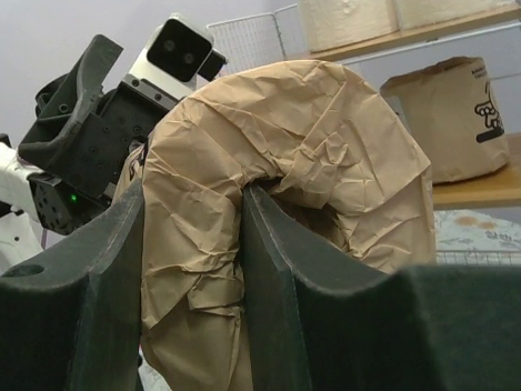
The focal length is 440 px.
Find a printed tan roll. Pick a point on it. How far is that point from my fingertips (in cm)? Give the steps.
Where the fingertips would meet: at (197, 189), depth ≈ 14.9 cm
Printed tan roll: at (443, 102), depth ≈ 42.6 cm
Forward = object depth − fingertip depth = 42.6 − 14.9 = 27.7 cm
Right of the fingertips ≈ 23.9 cm
Down from the fingertips ≈ -4.9 cm
Distance = √(forward² + right² + down²) = √(27.7² + 23.9² + (-4.9)²) = 36.9 cm
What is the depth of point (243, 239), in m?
0.127
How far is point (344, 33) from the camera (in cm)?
48.9
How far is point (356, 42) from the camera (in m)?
0.489
